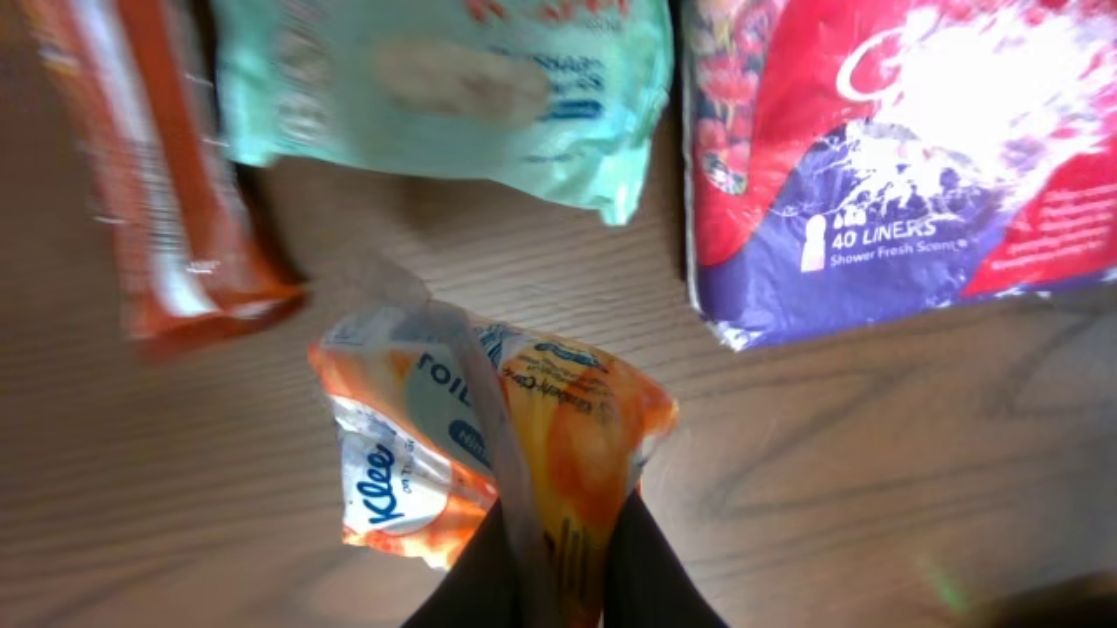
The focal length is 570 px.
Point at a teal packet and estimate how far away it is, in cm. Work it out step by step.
Position in the image: (507, 89)
Edge pixels: (224, 112), (660, 112)
Size in pixels = 660 - 224 = 436 px
Physical size: about 11.3 cm
Depth = focal length * physical size / size in pixels = 570 * 11.3 / 436 = 14.8 cm
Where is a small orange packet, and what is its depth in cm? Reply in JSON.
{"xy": [206, 288], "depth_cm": 16.6}
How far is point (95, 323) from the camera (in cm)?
18.6
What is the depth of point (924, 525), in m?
0.280
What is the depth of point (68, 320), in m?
0.184
